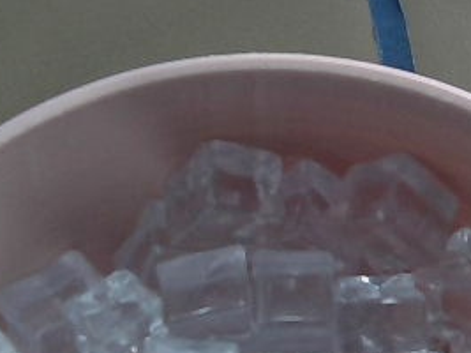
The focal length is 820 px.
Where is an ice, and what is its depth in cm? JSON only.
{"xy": [205, 286], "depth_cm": 20.4}
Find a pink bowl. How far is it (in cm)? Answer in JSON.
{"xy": [60, 180], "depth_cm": 18.6}
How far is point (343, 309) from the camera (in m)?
0.20
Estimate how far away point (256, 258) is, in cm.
20.5
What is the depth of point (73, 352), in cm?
20.0
